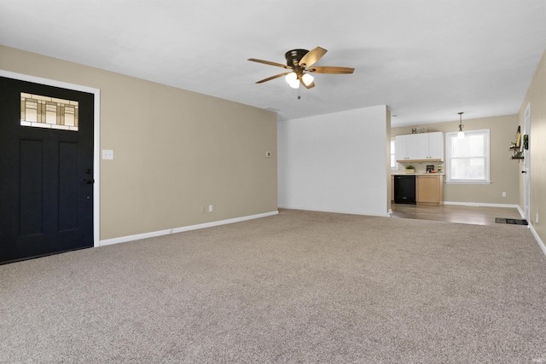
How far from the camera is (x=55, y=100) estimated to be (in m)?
3.69

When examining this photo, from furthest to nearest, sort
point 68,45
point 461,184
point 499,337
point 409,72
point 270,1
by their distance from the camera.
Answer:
point 461,184 → point 409,72 → point 68,45 → point 270,1 → point 499,337

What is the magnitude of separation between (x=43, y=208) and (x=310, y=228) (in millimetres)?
3755

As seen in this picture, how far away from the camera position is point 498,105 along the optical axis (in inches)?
251

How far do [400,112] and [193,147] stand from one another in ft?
15.9

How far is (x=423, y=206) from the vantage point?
7.94m

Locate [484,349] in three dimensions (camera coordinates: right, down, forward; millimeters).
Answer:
(1117, 884, 1564)

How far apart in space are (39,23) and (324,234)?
13.7 feet

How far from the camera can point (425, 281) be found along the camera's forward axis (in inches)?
100

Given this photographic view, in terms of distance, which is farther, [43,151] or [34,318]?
[43,151]

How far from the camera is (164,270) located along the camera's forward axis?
9.62 ft

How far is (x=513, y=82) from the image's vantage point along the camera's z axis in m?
4.74

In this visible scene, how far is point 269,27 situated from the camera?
2934mm

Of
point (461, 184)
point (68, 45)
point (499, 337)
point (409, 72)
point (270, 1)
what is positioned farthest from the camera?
point (461, 184)

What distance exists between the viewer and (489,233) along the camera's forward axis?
448 centimetres

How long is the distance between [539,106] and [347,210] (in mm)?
3891

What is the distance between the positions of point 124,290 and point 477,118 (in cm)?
904

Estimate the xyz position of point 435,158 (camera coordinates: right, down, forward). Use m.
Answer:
(4.64, -0.66, 8.45)

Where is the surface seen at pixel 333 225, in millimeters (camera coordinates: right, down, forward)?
(1101, 786, 5340)

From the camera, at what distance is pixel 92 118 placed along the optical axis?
3982mm

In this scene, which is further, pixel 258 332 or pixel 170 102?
pixel 170 102

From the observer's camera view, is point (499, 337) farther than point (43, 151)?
No

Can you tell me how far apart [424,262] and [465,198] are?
6395mm
